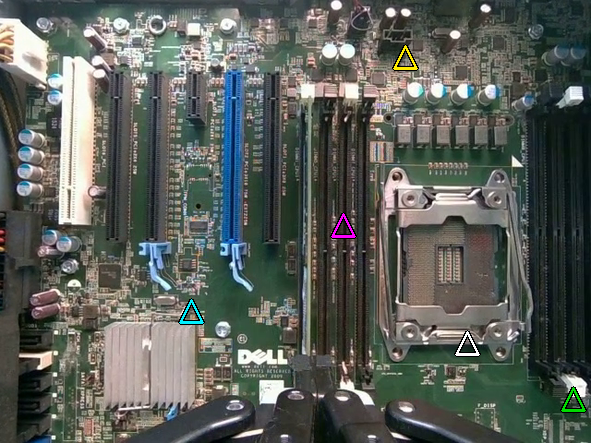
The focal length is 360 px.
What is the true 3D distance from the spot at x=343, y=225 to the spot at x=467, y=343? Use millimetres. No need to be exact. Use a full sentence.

From the spot at x=343, y=225 to the spot at x=467, y=343 it is 90 mm.

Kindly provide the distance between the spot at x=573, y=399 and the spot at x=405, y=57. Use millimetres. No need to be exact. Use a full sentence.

The spot at x=405, y=57 lies at a distance from the spot at x=573, y=399 of about 208 mm.

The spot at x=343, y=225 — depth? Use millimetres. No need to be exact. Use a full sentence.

The photo places the spot at x=343, y=225 at a depth of 195 mm.

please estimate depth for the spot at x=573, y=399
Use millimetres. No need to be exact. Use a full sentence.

The camera sees the spot at x=573, y=399 at a depth of 195 mm.

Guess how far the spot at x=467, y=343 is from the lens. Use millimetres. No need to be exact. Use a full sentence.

The range from the camera to the spot at x=467, y=343 is 190 mm.

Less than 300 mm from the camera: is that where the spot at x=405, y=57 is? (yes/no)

Yes

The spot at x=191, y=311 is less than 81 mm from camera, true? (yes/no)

No

